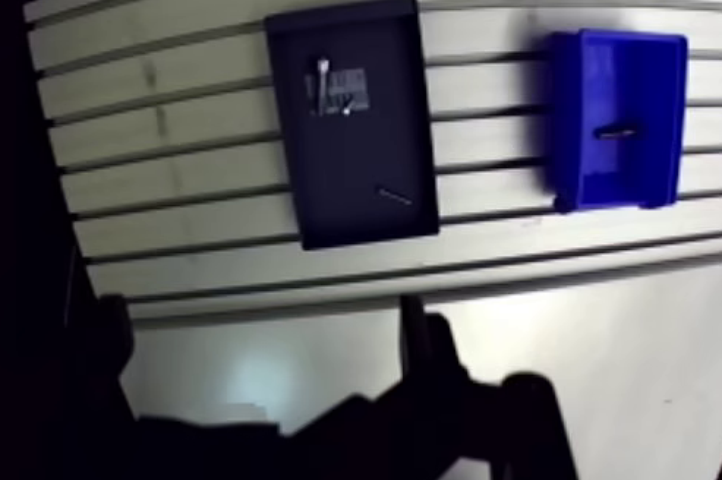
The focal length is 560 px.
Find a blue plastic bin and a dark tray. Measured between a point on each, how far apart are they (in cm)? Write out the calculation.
Blue plastic bin: at (618, 68), depth ≈ 46.8 cm
Dark tray: at (359, 154), depth ≈ 49.6 cm
Gap across the image ≈ 25.7 cm
Depth gap = 49.6 − 46.8 = 2.8 cm
Straight-line distance = √(gap across the image² + depth gap²) = √(25.7² + 2.8²) = 25.9 cm
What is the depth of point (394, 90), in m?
0.473
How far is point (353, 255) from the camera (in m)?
0.541
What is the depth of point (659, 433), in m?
0.633
